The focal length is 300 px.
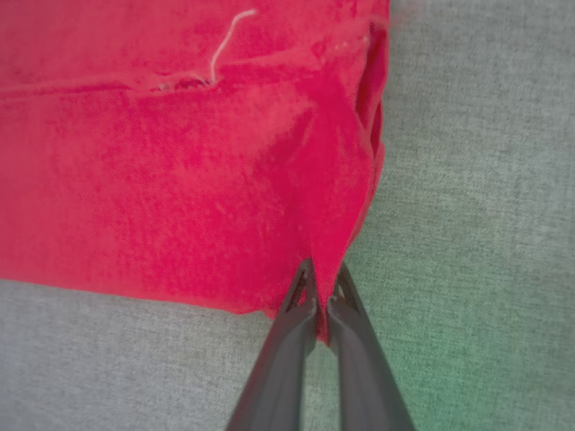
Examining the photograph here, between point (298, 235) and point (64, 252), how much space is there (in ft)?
0.307

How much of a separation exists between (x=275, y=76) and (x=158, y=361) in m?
0.116

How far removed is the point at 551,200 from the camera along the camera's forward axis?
91 millimetres

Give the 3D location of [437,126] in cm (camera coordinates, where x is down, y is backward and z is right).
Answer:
(-3.2, -10.0, 5.4)

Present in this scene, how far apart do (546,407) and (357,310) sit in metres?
0.086

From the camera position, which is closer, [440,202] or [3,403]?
[440,202]

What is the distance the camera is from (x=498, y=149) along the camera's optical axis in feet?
0.313

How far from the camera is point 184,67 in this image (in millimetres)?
112

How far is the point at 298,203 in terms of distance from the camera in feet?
0.334

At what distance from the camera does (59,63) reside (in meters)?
0.122

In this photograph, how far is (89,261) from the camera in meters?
0.119

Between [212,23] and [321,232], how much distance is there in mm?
88

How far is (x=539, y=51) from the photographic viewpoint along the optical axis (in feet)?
0.311

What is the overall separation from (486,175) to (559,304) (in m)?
0.051

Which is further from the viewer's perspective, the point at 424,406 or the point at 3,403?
the point at 3,403

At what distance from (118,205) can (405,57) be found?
0.121m

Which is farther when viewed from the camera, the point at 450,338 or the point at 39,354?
the point at 39,354

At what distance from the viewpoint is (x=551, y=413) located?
8.9 cm

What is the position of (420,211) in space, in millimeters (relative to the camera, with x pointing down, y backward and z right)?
(-1, -100, 47)

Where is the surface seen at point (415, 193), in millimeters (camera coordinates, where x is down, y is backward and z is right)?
(-8, -100, 46)

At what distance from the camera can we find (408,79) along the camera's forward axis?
0.103m
